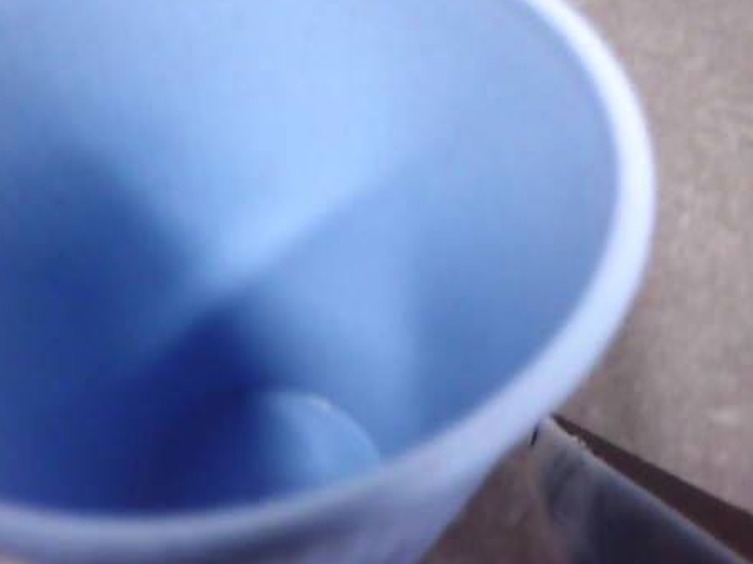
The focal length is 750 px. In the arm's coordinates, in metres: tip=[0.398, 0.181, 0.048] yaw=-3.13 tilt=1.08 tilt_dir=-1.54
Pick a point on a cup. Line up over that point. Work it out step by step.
Cup: pixel (226, 216)
Where the gripper would land: (273, 482)
Gap right in the image ≈ -0.008 m
Gap up in the image ≈ 0.023 m
Image right, in the arm's axes = (cos(yaw), sin(yaw)) = (cos(-3.13), sin(-3.13)) = (-1.000, -0.012)
Image up, in the arm's axes = (-sin(yaw), cos(yaw)) = (0.012, -1.000)
Move = gap right × image right + gap up × image up = -0.008 × (-1.000, -0.012) + 0.023 × (0.012, -1.000) = (0.008, -0.023) m
Target = tip + move = (0.398, 0.181) + (0.008, -0.023) = (0.406, 0.158) m
Distance to move = √(0.008² + (-0.023)²) = 0.024 m
Lined up before the move (within 0.02 m)? 0.024 ≥ 0.02, so no
